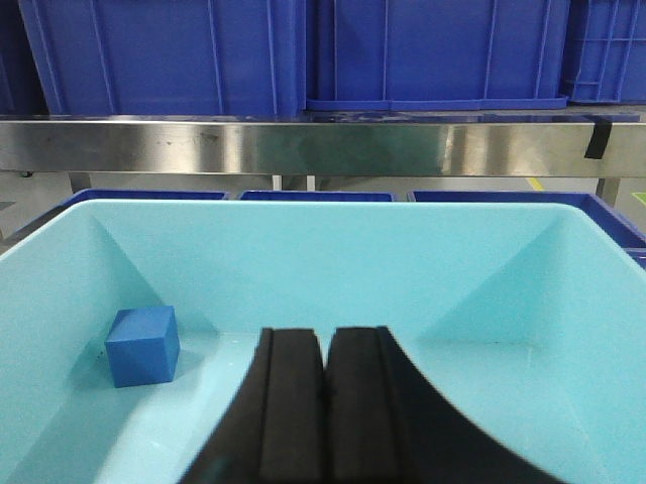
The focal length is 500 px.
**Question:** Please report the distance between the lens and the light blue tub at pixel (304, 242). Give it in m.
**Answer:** The light blue tub at pixel (304, 242) sits about 0.331 metres away.

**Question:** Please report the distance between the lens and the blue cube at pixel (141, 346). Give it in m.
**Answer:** The blue cube at pixel (141, 346) sits about 0.302 metres away.

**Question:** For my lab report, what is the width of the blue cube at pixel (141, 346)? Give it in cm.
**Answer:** I'd estimate 4.6 centimetres.

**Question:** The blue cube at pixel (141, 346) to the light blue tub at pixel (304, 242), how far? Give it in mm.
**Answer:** The distance is about 119 millimetres.

